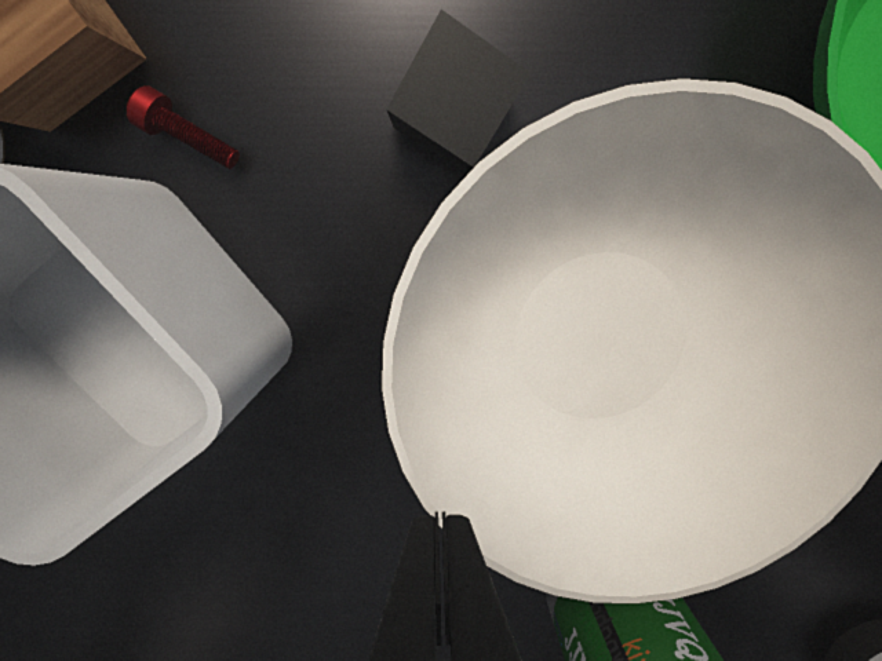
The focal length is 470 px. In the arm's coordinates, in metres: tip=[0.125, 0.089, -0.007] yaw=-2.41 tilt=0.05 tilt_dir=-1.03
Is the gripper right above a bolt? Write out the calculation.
Bolt: at (161, 117)
Spot straight below the gripper: (433, 368)
Gap right in the image ~ -0.096 m
Gap up in the image ~ 0.093 m
Image right, in the arm's axes = (cos(yaw), sin(yaw)) = (cos(-2.41), sin(-2.41)) = (-0.744, -0.668)
Image up, in the arm's axes = (-sin(yaw), cos(yaw)) = (0.668, -0.744)
Move = gap right * image right + gap up * image up = -0.096 * (-0.744, -0.668) + 0.093 * (0.668, -0.744) = (0.134, -0.005) m
Target = tip + move = (0.125, 0.089) + (0.134, -0.005) = (0.259, 0.084) m
Length of the move = sqrt(0.134**2 + (-0.005)**2) = 0.134 m
Lined up (within 0.02 m)? 0.134 >= 0.02, so no
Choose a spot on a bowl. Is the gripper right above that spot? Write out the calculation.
Bowl: at (645, 342)
Spot straight below the gripper: (433, 368)
Gap right in the image ~ 0.091 m
Gap up in the image ~ 0.001 m
Image right, in the arm's axes = (cos(yaw), sin(yaw)) = (cos(-2.41), sin(-2.41)) = (-0.744, -0.668)
Image up, in the arm's axes = (-sin(yaw), cos(yaw)) = (0.668, -0.744)
Move = gap right * image right + gap up * image up = 0.091 * (-0.744, -0.668) + 0.001 * (0.668, -0.744) = (-0.067, -0.062) m
Target = tip + move = (0.125, 0.089) + (-0.067, -0.062) = (0.058, 0.027) m
Length of the move = sqrt((-0.067)**2 + (-0.062)**2) = 0.091 m
Lined up (within 0.02 m)? 0.091 >= 0.02, so no
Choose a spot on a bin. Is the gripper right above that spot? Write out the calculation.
Bin: at (101, 361)
Spot straight below the gripper: (433, 368)
Gap right in the image ~ -0.140 m
Gap up in the image ~ 0.000 m
Image right, in the arm's axes = (cos(yaw), sin(yaw)) = (cos(-2.41), sin(-2.41)) = (-0.744, -0.668)
Image up, in the arm's axes = (-sin(yaw), cos(yaw)) = (0.668, -0.744)
Move = gap right * image right + gap up * image up = -0.140 * (-0.744, -0.668) + 0.000 * (0.668, -0.744) = (0.104, 0.094) m
Target = tip + move = (0.125, 0.089) + (0.104, 0.094) = (0.229, 0.183) m
Length of the move = sqrt(0.104**2 + 0.094**2) = 0.140 m
Lined up (within 0.02 m)? 0.140 >= 0.02, so no
